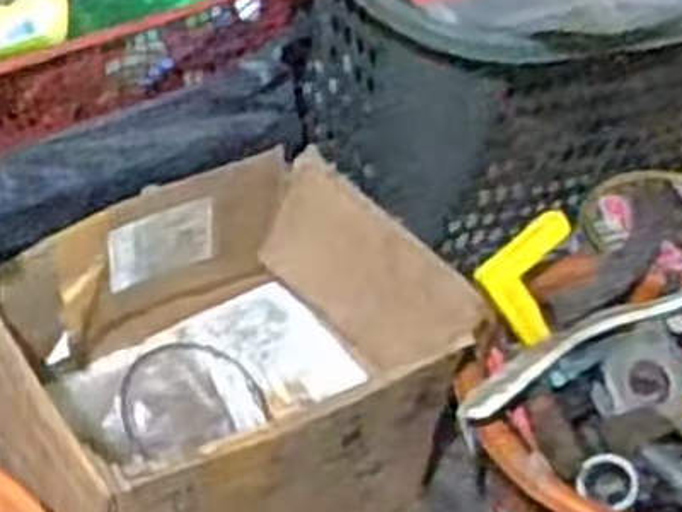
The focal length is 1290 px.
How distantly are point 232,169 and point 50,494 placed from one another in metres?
0.285

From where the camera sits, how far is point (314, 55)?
1.026 m

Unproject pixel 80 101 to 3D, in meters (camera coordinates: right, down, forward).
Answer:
(-0.190, -0.113, 0.931)

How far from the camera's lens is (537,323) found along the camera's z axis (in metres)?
0.941

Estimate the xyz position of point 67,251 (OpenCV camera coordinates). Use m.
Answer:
(-0.192, -0.003, 0.893)

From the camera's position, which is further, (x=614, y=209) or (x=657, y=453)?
(x=614, y=209)

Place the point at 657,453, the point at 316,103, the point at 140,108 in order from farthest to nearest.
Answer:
the point at 316,103
the point at 140,108
the point at 657,453

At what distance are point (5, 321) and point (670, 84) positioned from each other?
21.95 inches

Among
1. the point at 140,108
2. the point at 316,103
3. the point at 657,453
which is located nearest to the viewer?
the point at 657,453

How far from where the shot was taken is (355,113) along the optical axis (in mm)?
1028

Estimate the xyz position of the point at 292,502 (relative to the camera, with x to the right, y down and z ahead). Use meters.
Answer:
(-0.034, 0.170, 0.900)

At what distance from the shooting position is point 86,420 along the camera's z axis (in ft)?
3.046

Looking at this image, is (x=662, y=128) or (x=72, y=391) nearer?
(x=72, y=391)

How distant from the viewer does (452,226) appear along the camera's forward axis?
103.3 cm

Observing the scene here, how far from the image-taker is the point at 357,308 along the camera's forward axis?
0.974 m

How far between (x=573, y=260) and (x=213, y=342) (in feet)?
0.912

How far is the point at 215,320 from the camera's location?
104.2 cm

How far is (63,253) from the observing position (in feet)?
2.926

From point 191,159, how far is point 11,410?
0.808 feet

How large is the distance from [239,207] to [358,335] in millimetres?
131

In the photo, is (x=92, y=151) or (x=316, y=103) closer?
(x=92, y=151)

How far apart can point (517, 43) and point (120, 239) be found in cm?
30.8

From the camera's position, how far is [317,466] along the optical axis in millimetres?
892
